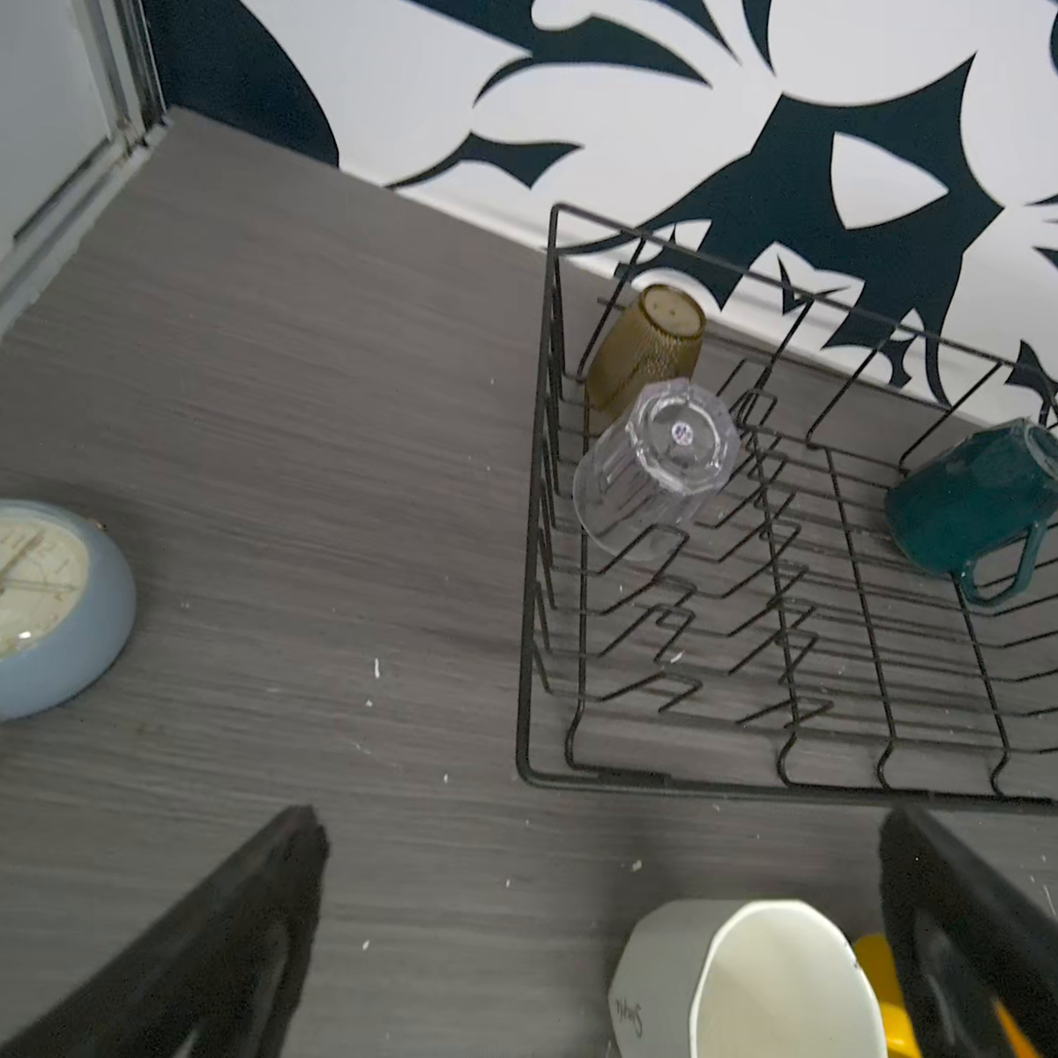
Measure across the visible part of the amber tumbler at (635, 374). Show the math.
True span: about 11.1 cm
Endpoints: (595, 431), (690, 297)
Span in pixels = sqrt((690 - 595)^2 + (431 - 297)^2) = 164 px
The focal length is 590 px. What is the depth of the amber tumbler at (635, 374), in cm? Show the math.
Distance = focal length * true span / span in pixels = 590 * 11.1 / 164 = 39.9 cm
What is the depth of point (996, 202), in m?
0.524
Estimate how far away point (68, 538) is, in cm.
26.3
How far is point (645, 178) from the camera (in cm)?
52.5
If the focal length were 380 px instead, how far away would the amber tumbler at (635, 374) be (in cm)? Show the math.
Distance = focal length * true span / span in pixels = 380 * 11.1 / 164 = 25.7 cm
